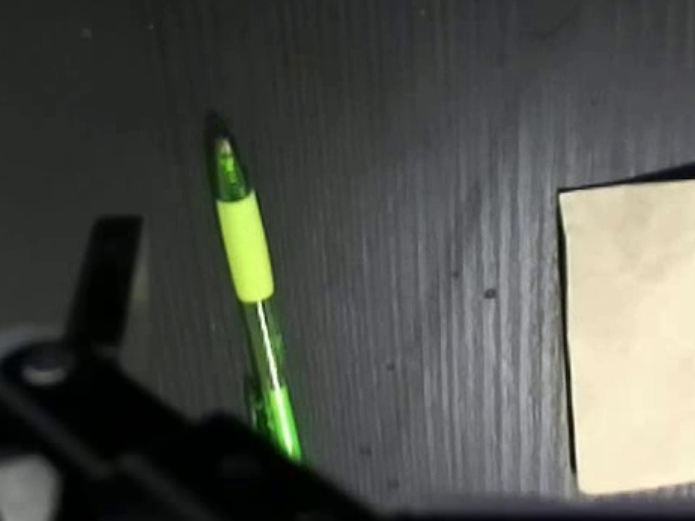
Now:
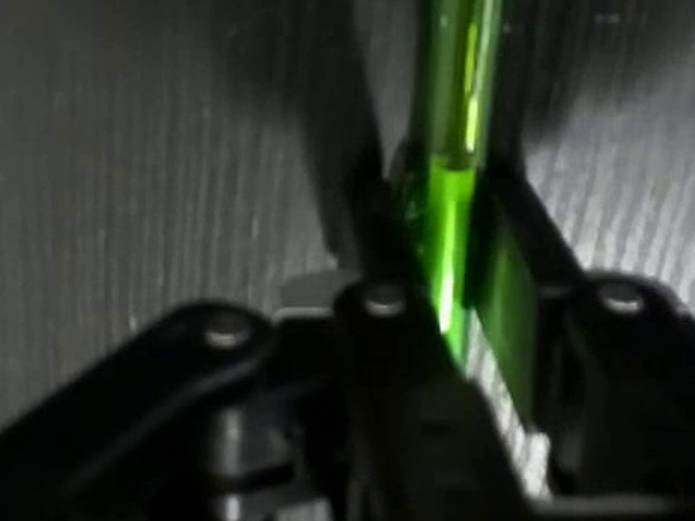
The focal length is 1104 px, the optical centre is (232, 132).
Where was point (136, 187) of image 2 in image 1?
hidden
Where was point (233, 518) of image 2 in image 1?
on the gripper
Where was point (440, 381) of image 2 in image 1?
on the gripper
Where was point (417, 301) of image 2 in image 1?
on the gripper
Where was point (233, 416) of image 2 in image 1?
on the gripper
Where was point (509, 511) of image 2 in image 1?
on the gripper
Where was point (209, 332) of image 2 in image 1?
on the gripper
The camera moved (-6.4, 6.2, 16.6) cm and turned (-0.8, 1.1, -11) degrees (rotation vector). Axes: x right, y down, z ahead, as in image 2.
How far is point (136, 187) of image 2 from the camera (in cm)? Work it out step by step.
In image 1: hidden, so can't triangulate
Depth ≈ 17.7 cm
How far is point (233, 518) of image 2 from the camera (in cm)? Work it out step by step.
In image 1: it moves with the camera, so can't triangulate
Depth ≈ 12.2 cm
